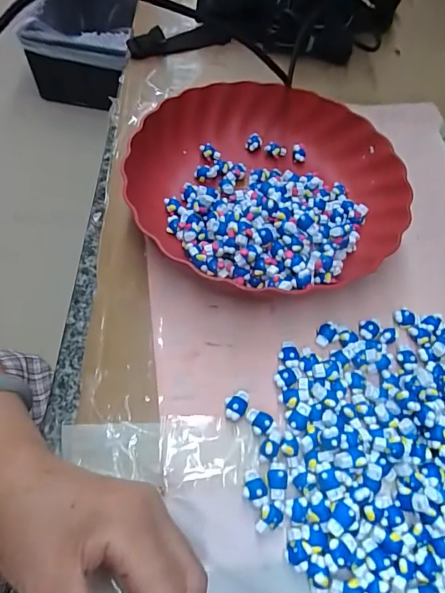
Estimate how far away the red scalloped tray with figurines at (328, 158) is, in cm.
37.6
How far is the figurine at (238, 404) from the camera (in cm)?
29.1
